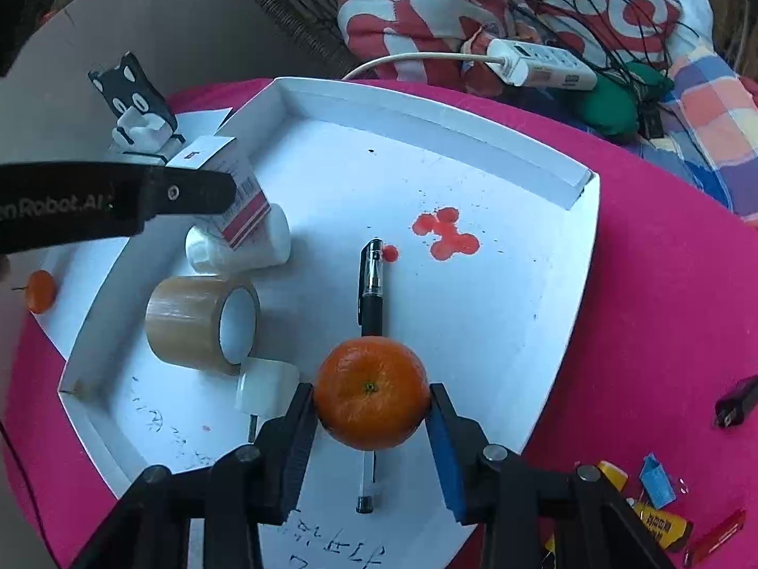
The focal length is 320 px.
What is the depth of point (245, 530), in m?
0.05
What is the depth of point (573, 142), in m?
0.20
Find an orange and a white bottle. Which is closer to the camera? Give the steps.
Orange: at (372, 388), depth ≈ 9.8 cm
White bottle: at (266, 246), depth ≈ 16.4 cm
Depths: 9.8 < 16.4
Closer to the camera: orange
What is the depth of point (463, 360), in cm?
15.9
